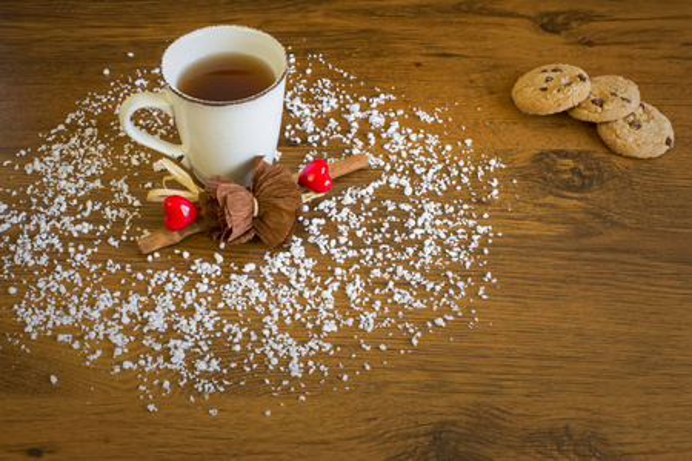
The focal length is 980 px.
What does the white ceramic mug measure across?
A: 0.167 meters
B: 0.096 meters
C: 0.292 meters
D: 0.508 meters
B

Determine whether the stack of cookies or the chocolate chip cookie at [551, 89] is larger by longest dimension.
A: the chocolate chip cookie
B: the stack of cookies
B

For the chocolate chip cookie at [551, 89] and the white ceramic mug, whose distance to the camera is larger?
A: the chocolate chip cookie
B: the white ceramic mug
A

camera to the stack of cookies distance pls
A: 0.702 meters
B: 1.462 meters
A

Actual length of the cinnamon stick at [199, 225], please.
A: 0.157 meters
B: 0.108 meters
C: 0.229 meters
A

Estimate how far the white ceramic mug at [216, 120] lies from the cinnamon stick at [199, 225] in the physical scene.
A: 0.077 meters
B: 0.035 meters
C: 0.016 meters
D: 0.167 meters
A

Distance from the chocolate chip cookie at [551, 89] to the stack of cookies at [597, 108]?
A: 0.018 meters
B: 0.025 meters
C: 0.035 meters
C

